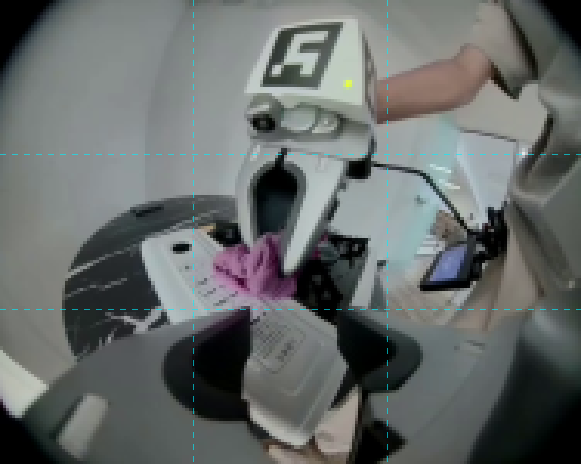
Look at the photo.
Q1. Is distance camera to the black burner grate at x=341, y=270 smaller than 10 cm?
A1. no

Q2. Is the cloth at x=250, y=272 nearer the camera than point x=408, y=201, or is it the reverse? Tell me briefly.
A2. It's the cloth at x=250, y=272.

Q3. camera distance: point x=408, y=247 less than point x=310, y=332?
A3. no

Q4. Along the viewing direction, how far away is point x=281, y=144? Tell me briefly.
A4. It's about 12.5 cm away.

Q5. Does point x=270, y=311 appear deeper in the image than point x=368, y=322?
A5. yes

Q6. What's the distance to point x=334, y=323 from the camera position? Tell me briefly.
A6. Depth: 11.7 cm.

